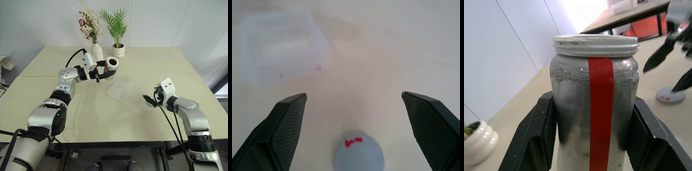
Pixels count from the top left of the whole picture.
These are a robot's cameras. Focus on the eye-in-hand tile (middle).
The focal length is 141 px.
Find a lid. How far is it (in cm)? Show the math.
Location: (358, 155)
Edges: (334, 151), (382, 151)
Size in the image = 382 − 334 = 48 px
Physical size ≈ 4.8 cm
Distance = focal length × physical size / size in the image = 141 × 4.8 / 48 = 14.1 cm
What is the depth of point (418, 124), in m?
0.082
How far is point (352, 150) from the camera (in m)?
0.142
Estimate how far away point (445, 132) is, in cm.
6.1
